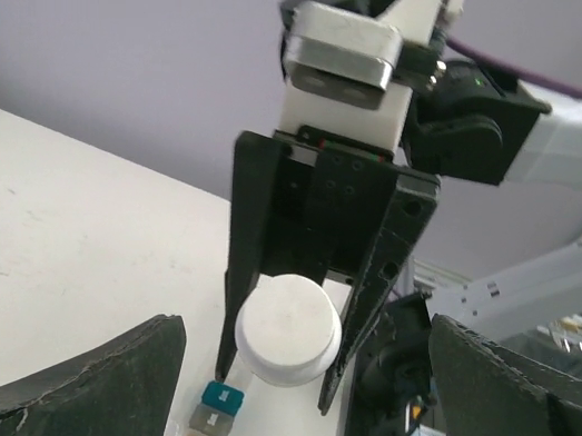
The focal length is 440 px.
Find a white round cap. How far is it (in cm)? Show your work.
Location: (287, 328)
Edges: (251, 294), (326, 368)
Apparent span = √((326 - 251)² + (368 - 294)²) = 105 px
Actual span ≈ 4.4 cm
Distance from the camera = focal length × actual span / apparent span = 440 × 4.4 / 105 = 18.4 cm
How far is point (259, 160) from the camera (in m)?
0.204
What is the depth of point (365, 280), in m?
0.216
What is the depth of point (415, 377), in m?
0.435
